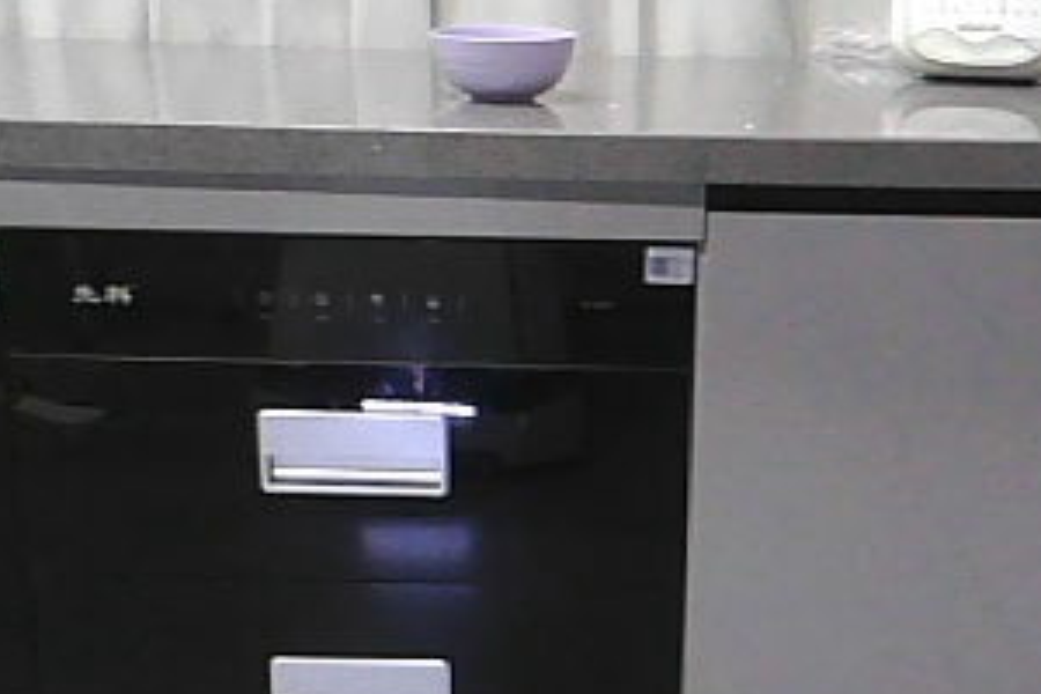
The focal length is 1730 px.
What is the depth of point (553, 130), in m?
1.394
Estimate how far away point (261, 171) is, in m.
1.390
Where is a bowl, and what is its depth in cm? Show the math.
Pixel: (497, 60)
Opposite edges: (442, 64), (567, 64)
Size in the image = 567 - 442 = 125 px
Actual size ≈ 10.9 cm
Depth = focal length * actual size / size in the image = 1730 * 10.9 / 125 = 150.9 cm
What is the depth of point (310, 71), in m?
1.725
